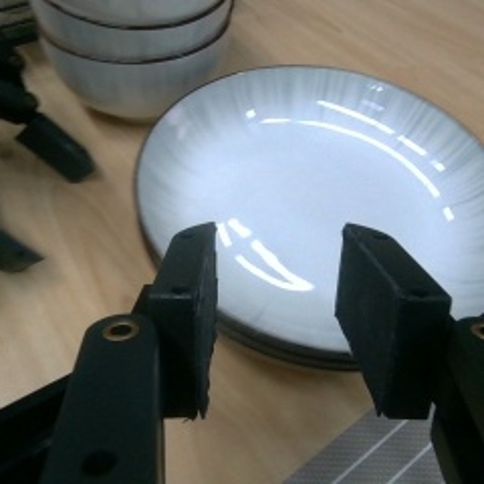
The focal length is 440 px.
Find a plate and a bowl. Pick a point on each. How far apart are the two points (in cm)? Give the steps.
Plate: at (299, 150), depth ~ 26.6 cm
Bowl: at (89, 37), depth ~ 21.6 cm
Difference across the image ~ 12.0 cm
Depth difference = 26.6 - 21.6 = 5.0 cm
Straight-line distance = sqrt(difference across the image**2 + depth difference**2) = sqrt(12.0**2 + 5.0**2) = 13.0 cm
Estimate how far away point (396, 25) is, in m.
0.398
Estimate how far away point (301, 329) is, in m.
0.192
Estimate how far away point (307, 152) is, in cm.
26.6
